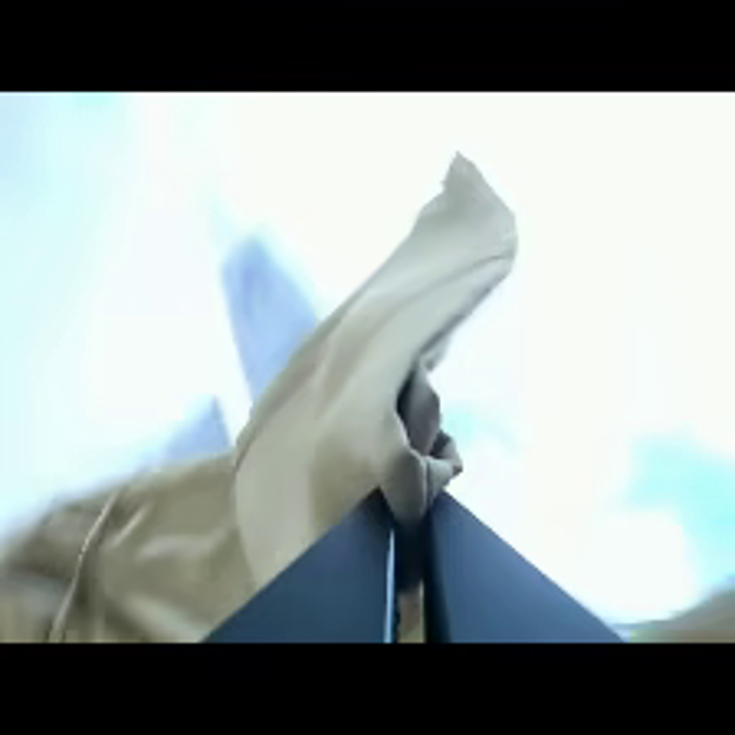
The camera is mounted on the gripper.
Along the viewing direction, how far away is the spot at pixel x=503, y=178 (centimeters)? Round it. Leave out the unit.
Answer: 35
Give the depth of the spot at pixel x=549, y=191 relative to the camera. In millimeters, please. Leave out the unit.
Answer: 336
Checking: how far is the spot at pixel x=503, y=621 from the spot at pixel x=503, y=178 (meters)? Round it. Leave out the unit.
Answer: 0.29
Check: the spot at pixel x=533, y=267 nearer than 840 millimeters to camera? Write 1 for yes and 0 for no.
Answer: 1
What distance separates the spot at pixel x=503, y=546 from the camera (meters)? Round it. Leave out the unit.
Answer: 0.13
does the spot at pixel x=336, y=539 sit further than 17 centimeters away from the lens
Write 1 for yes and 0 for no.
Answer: 0
